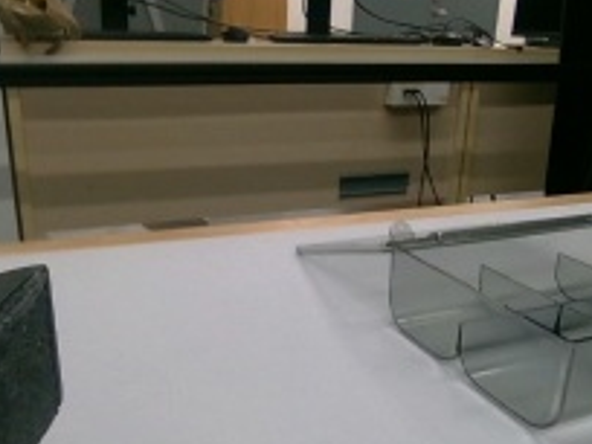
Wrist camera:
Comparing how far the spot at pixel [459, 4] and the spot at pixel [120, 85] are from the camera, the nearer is the spot at pixel [120, 85].
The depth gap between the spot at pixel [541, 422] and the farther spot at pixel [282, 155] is 1.311 m.
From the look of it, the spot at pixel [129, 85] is 1.092 m from the camera.
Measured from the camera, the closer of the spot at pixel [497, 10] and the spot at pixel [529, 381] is the spot at pixel [529, 381].
